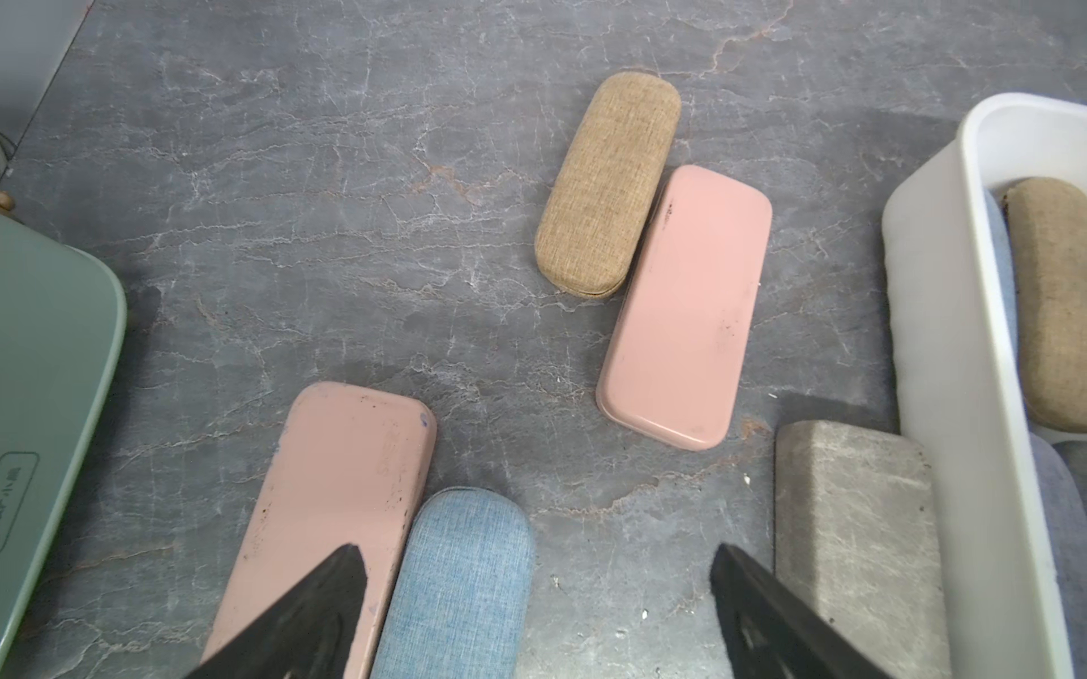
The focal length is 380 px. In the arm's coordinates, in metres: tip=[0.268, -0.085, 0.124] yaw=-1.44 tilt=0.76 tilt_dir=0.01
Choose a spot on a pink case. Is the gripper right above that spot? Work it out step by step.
Pink case: pixel (670, 375)
Going straight down, the gripper lands at: (519, 512)
Gap right in the image: about 0.080 m
Gap up in the image: about 0.063 m
Image right, in the arm's axes = (cos(yaw), sin(yaw)) = (cos(-1.44), sin(-1.44)) = (0.130, -0.991)
Image up, in the arm's axes = (-sin(yaw), cos(yaw)) = (0.991, 0.130)
Move = gap right * image right + gap up * image up = 0.080 * (0.130, -0.991) + 0.063 * (0.991, 0.130) = (0.073, -0.071) m
Target = tip + move = (0.268, -0.085) + (0.073, -0.071) = (0.341, -0.156) m
Distance to move = sqrt(0.073^2 + (-0.071)^2) = 0.102 m
Lined up (within 0.02 m)? 0.102 >= 0.02, so no
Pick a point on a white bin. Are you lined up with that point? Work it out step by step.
White bin: pixel (941, 347)
Going straight down, the gripper lands at: (519, 512)
Gap right in the image: about 0.231 m
Gap up in the image: about 0.078 m
Image right, in the arm's axes = (cos(yaw), sin(yaw)) = (cos(-1.44), sin(-1.44)) = (0.130, -0.991)
Image up, in the arm's axes = (-sin(yaw), cos(yaw)) = (0.991, 0.130)
Move = gap right * image right + gap up * image up = 0.231 * (0.130, -0.991) + 0.078 * (0.991, 0.130) = (0.107, -0.219) m
Target = tip + move = (0.268, -0.085) + (0.107, -0.219) = (0.375, -0.304) m
Distance to move = sqrt(0.107^2 + (-0.219)^2) = 0.244 m
Lined up (within 0.02 m)? 0.244 >= 0.02, so no
